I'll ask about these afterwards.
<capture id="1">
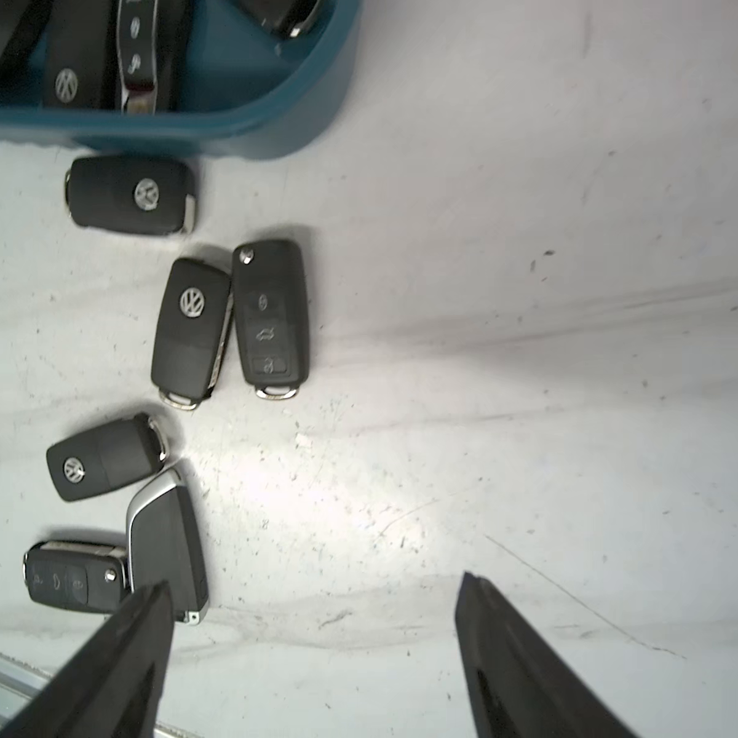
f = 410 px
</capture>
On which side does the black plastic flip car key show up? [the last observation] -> left
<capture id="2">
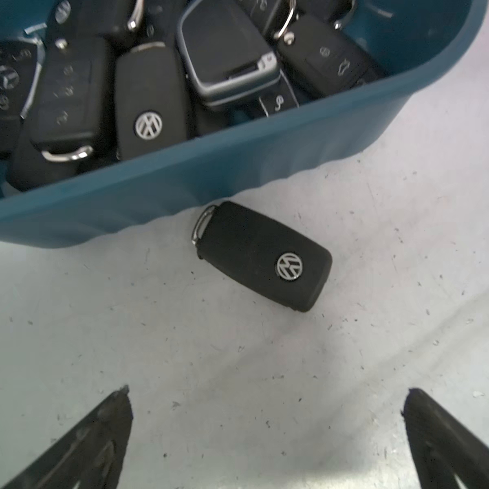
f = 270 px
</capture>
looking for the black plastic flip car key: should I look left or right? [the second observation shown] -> right
